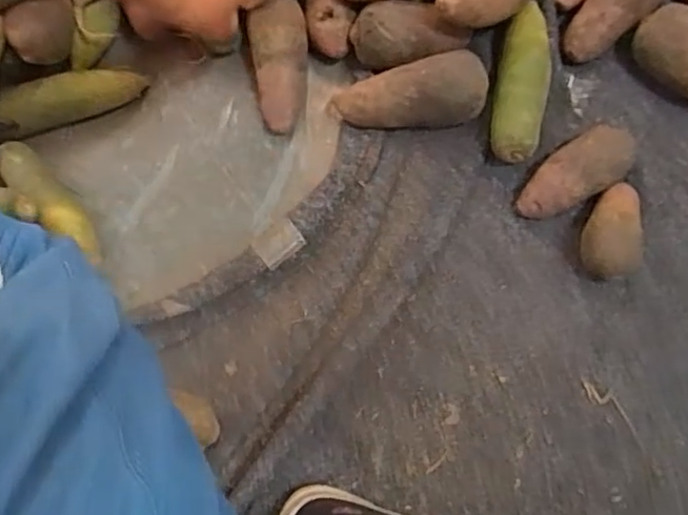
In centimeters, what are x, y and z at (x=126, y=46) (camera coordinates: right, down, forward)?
(-25.9, -25.2, 73.4)

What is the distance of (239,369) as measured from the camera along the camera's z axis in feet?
2.096

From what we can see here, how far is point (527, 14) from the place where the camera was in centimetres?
70.8

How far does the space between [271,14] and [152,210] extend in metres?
0.261

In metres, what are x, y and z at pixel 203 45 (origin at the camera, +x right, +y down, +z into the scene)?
(-0.168, -0.253, 0.735)

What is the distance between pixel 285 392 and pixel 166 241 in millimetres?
217

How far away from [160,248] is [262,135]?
0.178 m

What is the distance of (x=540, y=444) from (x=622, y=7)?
1.626 feet

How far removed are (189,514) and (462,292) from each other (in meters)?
0.449

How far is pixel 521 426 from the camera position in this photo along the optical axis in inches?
24.57

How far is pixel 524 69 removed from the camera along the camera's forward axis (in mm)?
672

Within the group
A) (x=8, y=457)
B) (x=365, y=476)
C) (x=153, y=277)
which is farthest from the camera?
(x=153, y=277)

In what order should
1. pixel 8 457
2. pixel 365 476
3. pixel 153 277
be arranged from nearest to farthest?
1. pixel 8 457
2. pixel 365 476
3. pixel 153 277

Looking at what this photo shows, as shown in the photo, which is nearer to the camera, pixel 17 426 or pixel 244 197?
pixel 17 426

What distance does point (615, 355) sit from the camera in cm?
63.7

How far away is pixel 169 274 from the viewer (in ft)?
2.221

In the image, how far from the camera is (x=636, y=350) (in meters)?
0.637

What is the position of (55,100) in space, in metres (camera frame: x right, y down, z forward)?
(-0.322, -0.176, 0.687)

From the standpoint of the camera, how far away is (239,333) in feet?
2.147

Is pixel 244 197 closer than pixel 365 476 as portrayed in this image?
No

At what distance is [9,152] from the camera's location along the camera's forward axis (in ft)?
2.169

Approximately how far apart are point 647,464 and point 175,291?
516 millimetres

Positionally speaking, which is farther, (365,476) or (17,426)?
(365,476)
